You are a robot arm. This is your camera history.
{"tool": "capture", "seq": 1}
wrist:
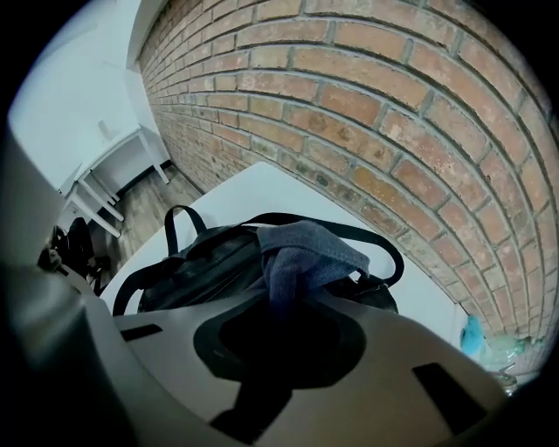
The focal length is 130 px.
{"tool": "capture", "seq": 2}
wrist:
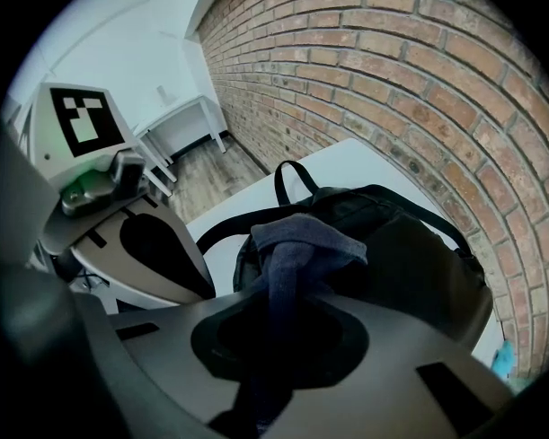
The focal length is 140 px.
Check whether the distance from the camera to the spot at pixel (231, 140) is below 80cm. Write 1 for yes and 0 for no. 0
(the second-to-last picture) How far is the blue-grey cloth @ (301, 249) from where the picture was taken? 10.9cm
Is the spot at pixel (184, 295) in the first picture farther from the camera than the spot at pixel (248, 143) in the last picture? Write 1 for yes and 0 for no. 0
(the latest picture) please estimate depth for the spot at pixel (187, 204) 141.2cm
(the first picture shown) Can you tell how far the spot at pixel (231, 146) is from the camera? 44.6cm
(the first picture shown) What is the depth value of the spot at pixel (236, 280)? 15.2cm
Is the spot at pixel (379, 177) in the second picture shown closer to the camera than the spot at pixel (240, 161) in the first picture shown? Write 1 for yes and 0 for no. 1
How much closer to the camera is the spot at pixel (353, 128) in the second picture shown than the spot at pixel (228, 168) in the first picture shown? 22.4cm
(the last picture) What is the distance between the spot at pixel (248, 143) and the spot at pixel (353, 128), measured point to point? 127.4cm
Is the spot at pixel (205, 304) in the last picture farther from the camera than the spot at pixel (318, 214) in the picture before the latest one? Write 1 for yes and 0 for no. 0
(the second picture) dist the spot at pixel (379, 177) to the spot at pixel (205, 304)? 35.8cm
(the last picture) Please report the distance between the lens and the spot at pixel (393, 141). 26.0cm
